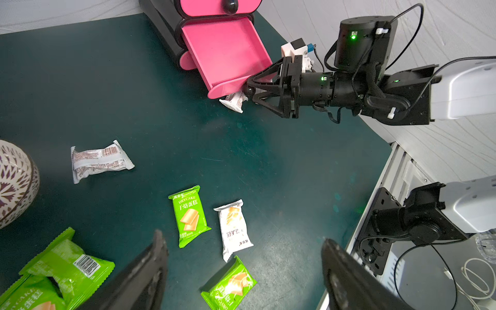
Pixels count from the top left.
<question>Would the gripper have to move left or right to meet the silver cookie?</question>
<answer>Left.</answer>
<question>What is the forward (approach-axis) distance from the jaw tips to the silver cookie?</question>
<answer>0.170 metres.</answer>
